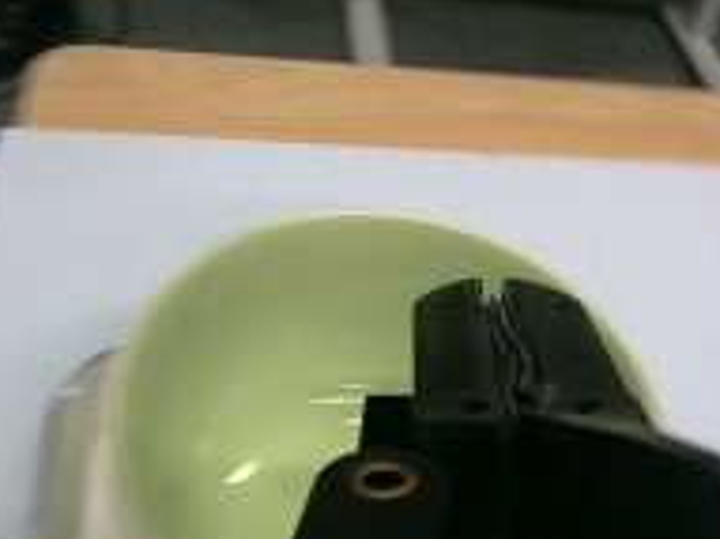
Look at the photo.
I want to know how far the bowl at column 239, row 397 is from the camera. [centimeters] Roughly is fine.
22 cm.
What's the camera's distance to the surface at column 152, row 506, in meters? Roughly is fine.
0.17 m.
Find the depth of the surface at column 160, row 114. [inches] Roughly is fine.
15 in.
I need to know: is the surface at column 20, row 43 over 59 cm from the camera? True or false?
True.
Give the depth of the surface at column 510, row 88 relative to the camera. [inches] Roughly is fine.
17 in.
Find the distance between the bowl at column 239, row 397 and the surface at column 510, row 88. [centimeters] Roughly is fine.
28 cm.
